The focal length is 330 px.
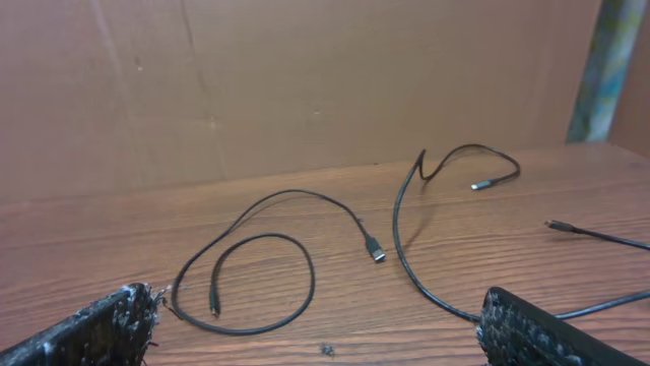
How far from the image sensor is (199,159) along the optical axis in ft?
2.046

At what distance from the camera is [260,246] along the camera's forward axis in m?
0.431

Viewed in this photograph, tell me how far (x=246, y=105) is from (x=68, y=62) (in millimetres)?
301

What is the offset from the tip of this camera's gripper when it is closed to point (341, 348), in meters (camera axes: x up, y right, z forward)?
(-0.110, 0.017, 0.191)

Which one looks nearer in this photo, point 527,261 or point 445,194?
point 527,261

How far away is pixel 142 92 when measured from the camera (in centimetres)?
57.1

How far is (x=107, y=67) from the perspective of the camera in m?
0.553

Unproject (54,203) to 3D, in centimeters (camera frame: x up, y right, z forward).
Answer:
(-4.3, -51.1, 62.2)

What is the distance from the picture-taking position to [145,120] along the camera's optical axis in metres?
0.592

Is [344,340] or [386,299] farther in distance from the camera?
[386,299]

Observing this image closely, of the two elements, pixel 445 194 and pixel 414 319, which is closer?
pixel 414 319

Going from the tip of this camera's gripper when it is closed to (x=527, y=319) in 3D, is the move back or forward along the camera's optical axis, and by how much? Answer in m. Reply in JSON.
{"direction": "back", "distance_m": 0.020}

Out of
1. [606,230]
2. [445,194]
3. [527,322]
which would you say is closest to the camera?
[527,322]

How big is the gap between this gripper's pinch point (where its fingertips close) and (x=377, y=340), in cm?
22.6

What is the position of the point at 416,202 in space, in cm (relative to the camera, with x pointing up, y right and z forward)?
(-3.2, 14.0, 48.6)

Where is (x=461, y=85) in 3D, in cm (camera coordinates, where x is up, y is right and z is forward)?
(16.8, 24.5, 57.6)

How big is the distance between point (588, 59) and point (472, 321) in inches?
21.18

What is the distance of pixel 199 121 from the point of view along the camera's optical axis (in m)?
0.595

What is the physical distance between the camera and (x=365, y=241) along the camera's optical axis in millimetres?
418

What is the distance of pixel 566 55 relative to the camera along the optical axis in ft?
1.832

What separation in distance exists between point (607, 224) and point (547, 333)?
1.459 feet

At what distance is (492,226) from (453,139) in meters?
0.244

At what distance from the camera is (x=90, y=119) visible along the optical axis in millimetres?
587

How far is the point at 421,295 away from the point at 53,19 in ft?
2.214

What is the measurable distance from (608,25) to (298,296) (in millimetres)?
657

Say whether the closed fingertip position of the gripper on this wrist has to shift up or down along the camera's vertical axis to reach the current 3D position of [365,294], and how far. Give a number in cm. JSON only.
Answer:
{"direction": "down", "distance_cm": 8.1}

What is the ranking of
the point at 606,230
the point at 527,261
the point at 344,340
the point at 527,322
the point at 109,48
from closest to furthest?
the point at 527,322
the point at 344,340
the point at 527,261
the point at 606,230
the point at 109,48
